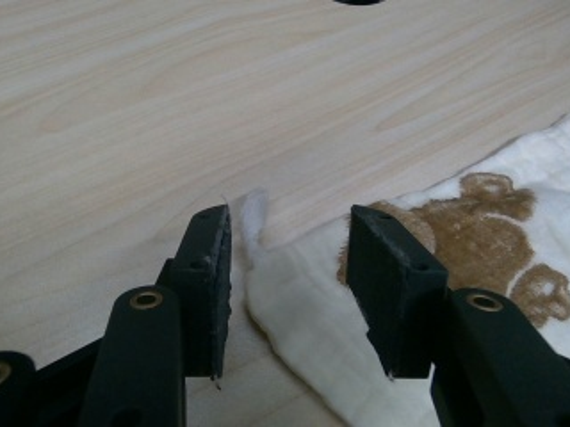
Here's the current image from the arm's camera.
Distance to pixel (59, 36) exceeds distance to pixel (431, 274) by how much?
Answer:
The depth gap between pixel (431, 274) and the farther pixel (59, 36) is 4.1 inches.
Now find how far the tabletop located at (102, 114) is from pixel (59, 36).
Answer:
In the real scene, pixel (59, 36) and the tabletop located at (102, 114) are separated by 2.3 inches, point to point.
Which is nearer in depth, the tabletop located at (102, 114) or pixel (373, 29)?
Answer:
Of the tabletop located at (102, 114) and pixel (373, 29), the one in front from the camera's view is the tabletop located at (102, 114).
